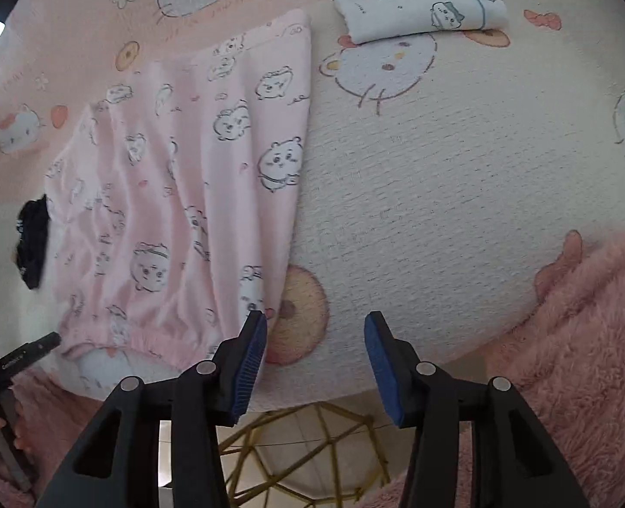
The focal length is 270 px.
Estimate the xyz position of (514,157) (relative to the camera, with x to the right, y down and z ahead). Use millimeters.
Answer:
(157, -75, 155)

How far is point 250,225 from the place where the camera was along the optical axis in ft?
0.617

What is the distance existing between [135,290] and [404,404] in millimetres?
240

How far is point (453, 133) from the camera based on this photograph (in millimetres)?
171

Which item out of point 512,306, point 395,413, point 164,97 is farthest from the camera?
point 164,97

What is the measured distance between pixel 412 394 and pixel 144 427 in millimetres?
80

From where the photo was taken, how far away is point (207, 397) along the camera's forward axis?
67 mm

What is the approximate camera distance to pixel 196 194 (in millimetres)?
214

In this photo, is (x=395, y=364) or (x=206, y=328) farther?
(x=206, y=328)

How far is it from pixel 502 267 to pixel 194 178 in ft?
0.841

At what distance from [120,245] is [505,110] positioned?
39.4 cm

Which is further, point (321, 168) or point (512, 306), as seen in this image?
point (321, 168)

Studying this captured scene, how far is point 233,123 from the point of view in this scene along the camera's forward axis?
0.224 metres

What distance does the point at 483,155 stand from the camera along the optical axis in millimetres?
162

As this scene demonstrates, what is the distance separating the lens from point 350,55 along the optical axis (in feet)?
0.700

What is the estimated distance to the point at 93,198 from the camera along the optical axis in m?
0.267

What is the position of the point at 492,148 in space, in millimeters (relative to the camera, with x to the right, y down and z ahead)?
(140, -81, 161)
